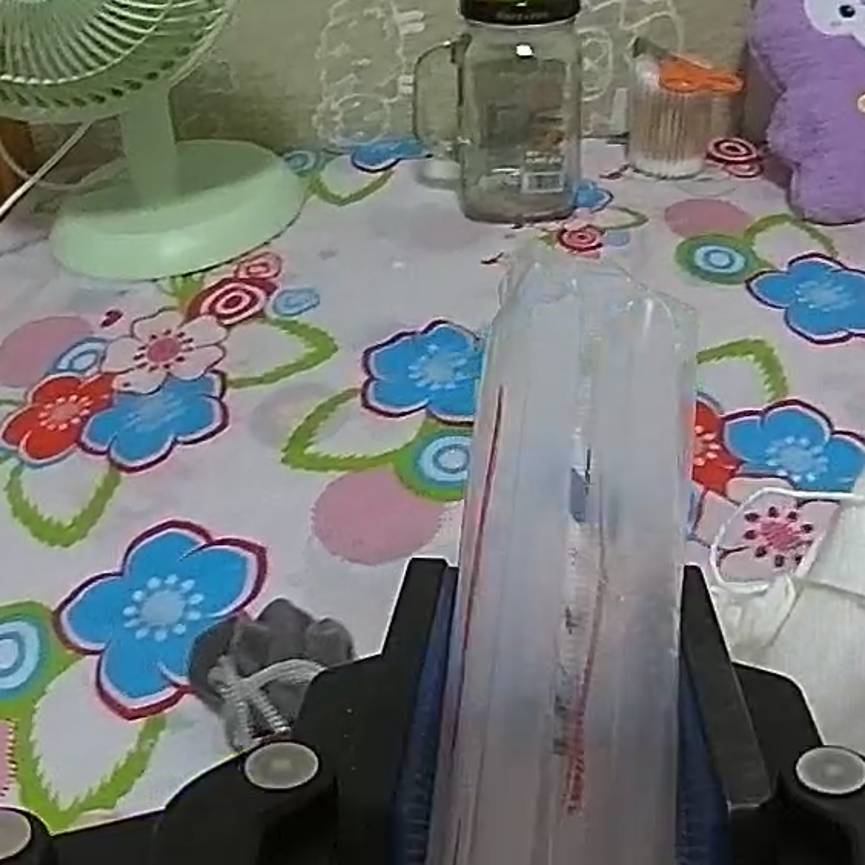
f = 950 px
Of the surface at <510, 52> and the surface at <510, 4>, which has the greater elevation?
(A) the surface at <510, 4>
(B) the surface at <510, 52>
(A) the surface at <510, 4>
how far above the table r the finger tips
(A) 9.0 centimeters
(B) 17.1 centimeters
(B) 17.1 centimeters
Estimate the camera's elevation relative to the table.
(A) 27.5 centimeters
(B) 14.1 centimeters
(A) 27.5 centimeters
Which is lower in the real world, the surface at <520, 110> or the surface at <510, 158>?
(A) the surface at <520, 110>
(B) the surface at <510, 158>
(B) the surface at <510, 158>
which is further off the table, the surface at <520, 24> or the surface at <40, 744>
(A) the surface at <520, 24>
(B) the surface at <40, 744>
(A) the surface at <520, 24>
